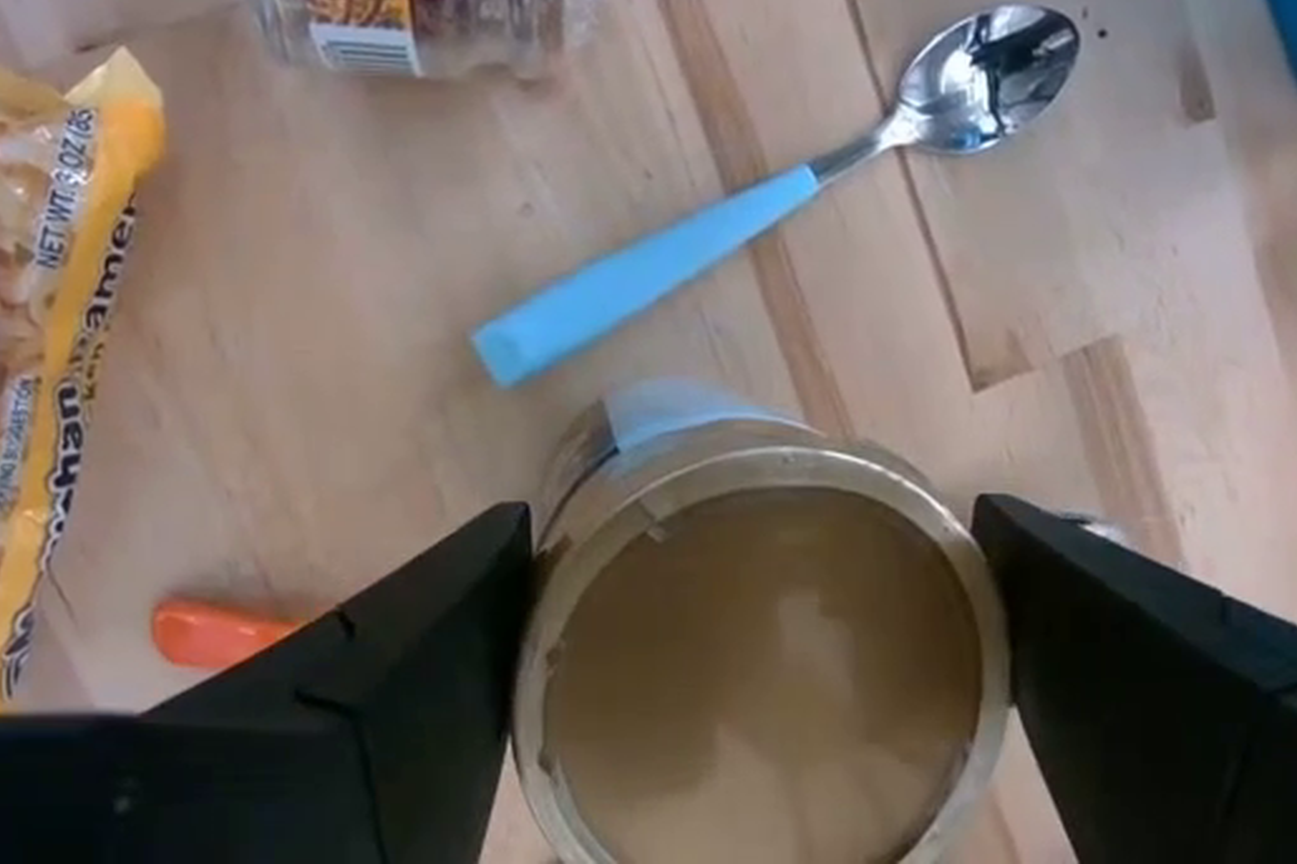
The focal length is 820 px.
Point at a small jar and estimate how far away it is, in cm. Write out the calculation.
Location: (431, 18)
Edges: (258, 18), (590, 18)
Span in the image = 590 − 258 = 332 px
Physical span ≈ 6.1 cm
Depth = focal length × physical span ÷ span in the image = 820 × 6.1 ÷ 332 = 15.1 cm
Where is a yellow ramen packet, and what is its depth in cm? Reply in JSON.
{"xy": [23, 159], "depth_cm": 14.4}
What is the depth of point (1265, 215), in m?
0.218
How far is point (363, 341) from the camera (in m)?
0.186
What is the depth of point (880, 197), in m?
0.201
